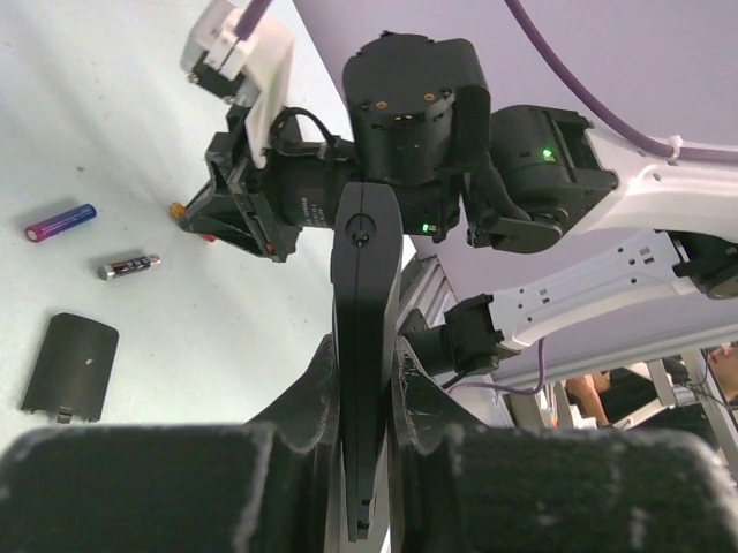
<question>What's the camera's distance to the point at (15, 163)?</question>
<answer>266 millimeters.</answer>
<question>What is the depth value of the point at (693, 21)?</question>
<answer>610 millimeters.</answer>
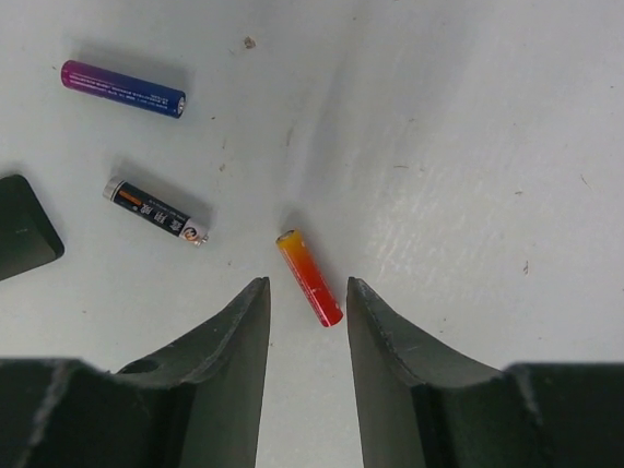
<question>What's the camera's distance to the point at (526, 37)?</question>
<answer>155 millimeters.</answer>
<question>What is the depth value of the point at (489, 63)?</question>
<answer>157 millimeters.</answer>
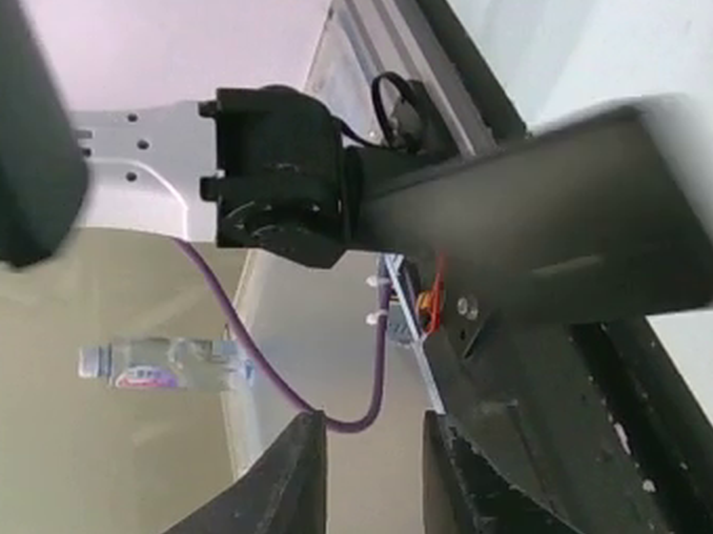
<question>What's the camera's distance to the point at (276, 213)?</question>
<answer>448 millimeters.</answer>
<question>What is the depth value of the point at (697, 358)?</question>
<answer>315 millimeters.</answer>
